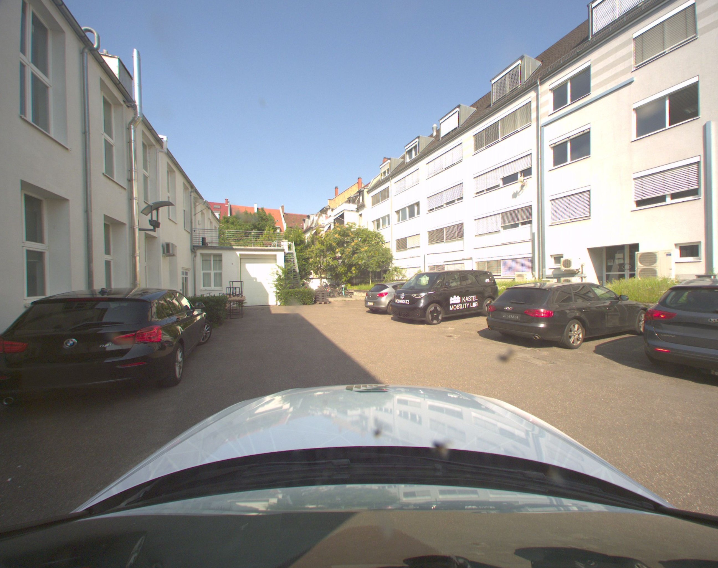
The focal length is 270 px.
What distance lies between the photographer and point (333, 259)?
28264 millimetres

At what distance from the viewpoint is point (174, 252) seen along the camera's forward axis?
41.5 ft

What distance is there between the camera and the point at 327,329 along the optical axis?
8.59m

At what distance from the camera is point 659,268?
10.9 meters

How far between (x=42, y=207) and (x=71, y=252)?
1145 mm

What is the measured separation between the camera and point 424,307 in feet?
30.0

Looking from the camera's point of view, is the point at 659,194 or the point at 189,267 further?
the point at 189,267

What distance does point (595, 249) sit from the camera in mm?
13913

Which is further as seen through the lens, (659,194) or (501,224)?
(501,224)

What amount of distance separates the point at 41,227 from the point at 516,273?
776 inches

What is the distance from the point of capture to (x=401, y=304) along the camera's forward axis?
31.9ft

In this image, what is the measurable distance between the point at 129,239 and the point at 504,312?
1198 cm

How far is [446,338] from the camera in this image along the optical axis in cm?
726

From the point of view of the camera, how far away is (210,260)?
18.2 m

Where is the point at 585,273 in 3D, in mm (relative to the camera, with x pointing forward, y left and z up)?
(13659, -11269, 443)

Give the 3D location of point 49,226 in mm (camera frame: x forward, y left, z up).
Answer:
(6294, 7356, 1287)

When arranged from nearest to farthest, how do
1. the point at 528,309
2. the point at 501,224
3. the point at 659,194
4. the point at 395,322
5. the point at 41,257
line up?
the point at 528,309 < the point at 41,257 < the point at 395,322 < the point at 659,194 < the point at 501,224

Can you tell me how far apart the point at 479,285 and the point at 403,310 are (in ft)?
11.1

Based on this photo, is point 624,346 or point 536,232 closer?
point 624,346

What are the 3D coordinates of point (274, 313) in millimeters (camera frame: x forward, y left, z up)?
(13243, 4411, -1494)

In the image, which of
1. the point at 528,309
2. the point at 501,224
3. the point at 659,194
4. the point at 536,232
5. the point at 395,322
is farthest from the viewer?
the point at 501,224

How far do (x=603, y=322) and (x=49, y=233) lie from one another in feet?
42.9

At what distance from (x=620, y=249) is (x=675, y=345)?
603 inches
